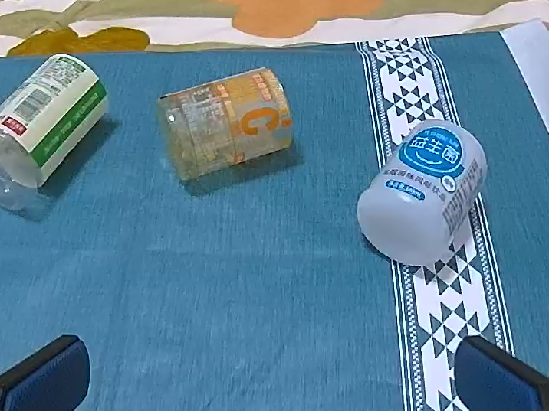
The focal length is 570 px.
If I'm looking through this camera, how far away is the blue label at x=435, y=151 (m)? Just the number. 0.328
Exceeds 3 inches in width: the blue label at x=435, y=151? no
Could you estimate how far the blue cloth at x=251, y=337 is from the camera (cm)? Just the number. 32.4
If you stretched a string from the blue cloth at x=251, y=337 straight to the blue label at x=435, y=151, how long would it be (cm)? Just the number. 15.4
